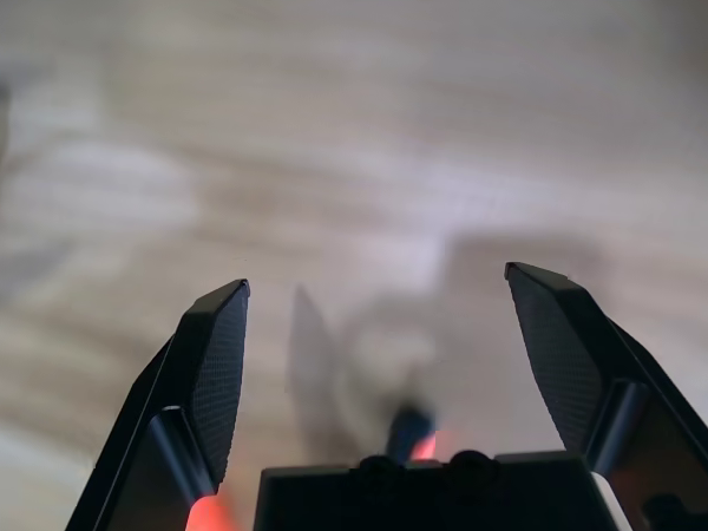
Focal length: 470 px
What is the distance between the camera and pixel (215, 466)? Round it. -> 4 in
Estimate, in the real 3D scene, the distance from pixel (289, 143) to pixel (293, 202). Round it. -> 1 in
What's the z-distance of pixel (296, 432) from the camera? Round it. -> 7 in
